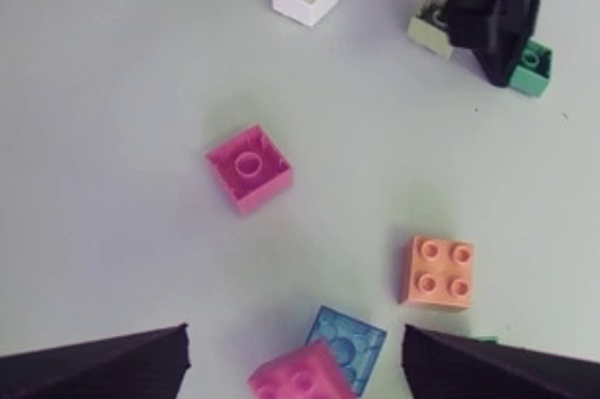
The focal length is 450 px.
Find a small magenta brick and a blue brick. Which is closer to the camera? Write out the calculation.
Small magenta brick: at (251, 167), depth ≈ 22.0 cm
Blue brick: at (354, 339), depth ≈ 18.7 cm
Depths: 18.7 < 22.0
Closer: blue brick
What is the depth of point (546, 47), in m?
0.249
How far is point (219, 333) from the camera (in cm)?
20.7
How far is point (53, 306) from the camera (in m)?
0.209
